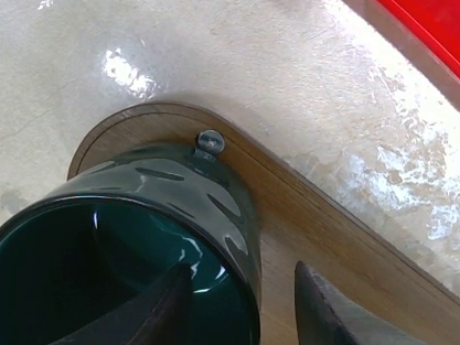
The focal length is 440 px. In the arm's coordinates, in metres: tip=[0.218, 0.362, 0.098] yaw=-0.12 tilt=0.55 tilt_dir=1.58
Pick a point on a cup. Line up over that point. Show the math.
Cup: at (170, 186)
Where the gripper would land: (253, 217)
Error right in the picture: about -0.020 m
Error up in the picture: about 0.033 m
Picture right, in the arm's axes = (cos(yaw), sin(yaw)) = (cos(-0.12), sin(-0.12)) = (0.993, -0.120)
Picture up, in the arm's axes = (-sin(yaw), cos(yaw)) = (0.120, 0.993)
Move = error right * picture right + error up * picture up = -0.020 * (0.993, -0.120) + 0.033 * (0.120, 0.993) = (-0.016, 0.035) m
Target = tip + move = (0.218, 0.362) + (-0.016, 0.035) = (0.202, 0.397) m
Length of the move = sqrt((-0.016)^2 + 0.035^2) = 0.038 m
Lined up before moving (within 0.02 m)? 0.038 >= 0.02, so no
